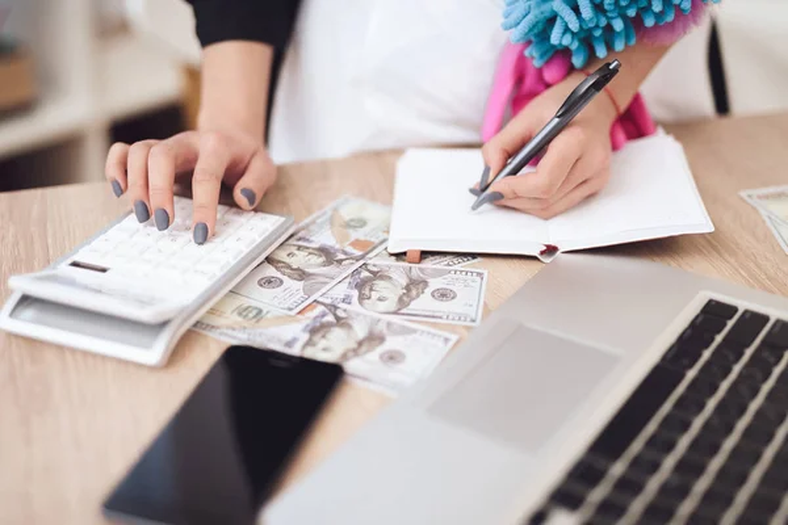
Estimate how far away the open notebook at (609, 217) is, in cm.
70.8
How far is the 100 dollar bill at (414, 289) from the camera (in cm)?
63.1
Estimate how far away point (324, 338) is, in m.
0.576
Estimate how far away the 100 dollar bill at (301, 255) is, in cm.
68.8
